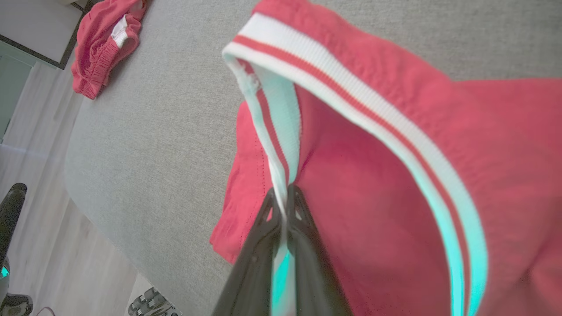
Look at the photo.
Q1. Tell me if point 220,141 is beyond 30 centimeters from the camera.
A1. No.

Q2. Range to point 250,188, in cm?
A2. 15.0 centimeters.

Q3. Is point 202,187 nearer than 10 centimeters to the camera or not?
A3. No.

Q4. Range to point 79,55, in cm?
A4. 28.2 centimeters.

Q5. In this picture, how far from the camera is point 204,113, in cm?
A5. 20.5 centimeters.

